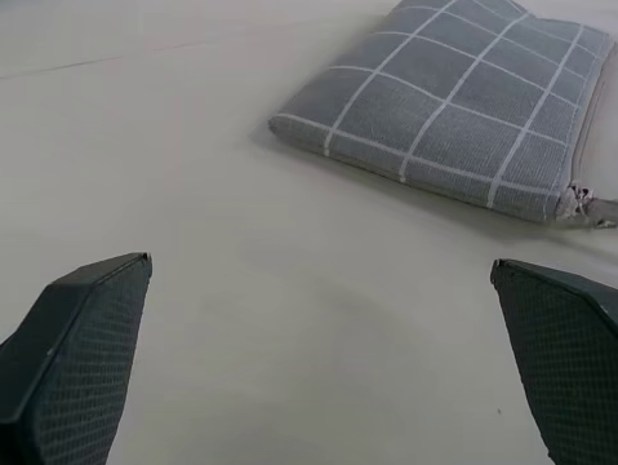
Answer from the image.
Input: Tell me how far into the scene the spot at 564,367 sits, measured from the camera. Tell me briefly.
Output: It's about 77 mm away.
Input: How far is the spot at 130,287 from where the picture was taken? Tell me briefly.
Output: Maybe 88 mm.
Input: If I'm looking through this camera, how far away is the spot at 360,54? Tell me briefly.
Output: The depth is 240 mm.
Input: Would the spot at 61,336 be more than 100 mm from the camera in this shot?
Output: no
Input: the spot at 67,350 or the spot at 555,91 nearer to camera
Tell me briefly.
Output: Looks like the spot at 67,350.
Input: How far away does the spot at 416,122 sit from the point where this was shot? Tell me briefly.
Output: It's roughly 206 mm from the lens.
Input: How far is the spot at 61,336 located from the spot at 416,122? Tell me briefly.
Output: The distance is about 171 mm.
